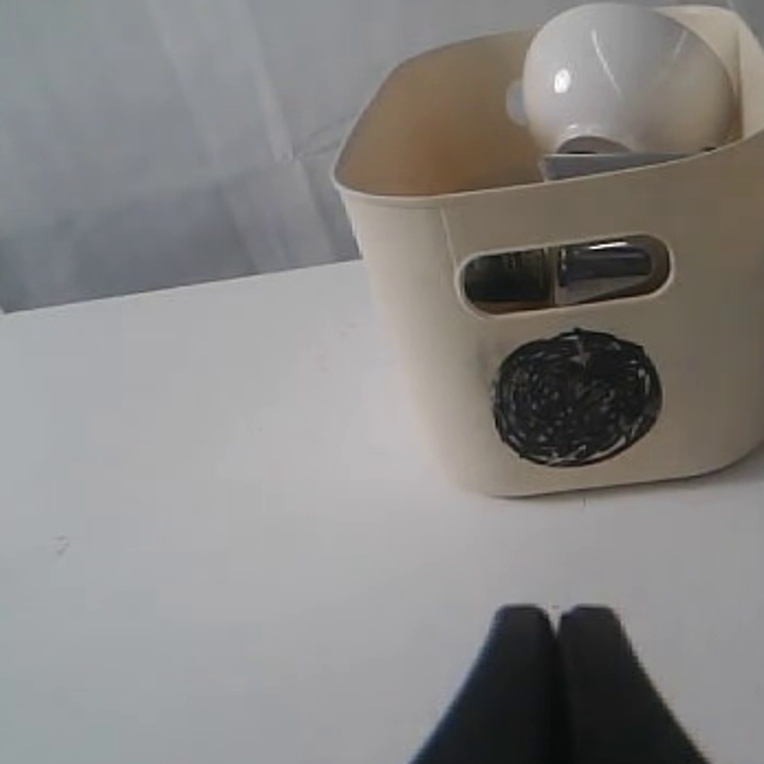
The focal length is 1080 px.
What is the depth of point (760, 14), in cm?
71.5
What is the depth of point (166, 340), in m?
0.675
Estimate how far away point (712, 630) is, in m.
0.376
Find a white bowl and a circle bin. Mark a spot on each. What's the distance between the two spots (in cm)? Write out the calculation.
White bowl: pixel (621, 78), depth ≈ 50.7 cm
Circle bin: pixel (577, 280), depth ≈ 41.5 cm
Gap across the image ≈ 10.7 cm
Depth gap = 50.7 − 41.5 = 9.2 cm
Total distance = √(gap across the image² + depth gap²) = √(10.7² + 9.2²) = 14.1 cm
